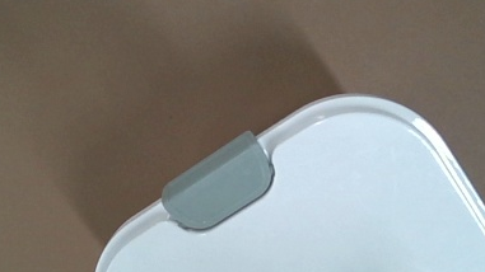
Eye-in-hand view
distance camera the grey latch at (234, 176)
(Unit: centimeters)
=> I'd say 27.2 cm.
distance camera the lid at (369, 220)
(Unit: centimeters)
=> I'd say 27.9 cm.
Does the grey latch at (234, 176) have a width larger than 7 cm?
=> no
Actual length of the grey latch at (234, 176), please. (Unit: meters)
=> I'd guess 0.065 m.
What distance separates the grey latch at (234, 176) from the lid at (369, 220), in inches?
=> Best guess: 3.2 in.
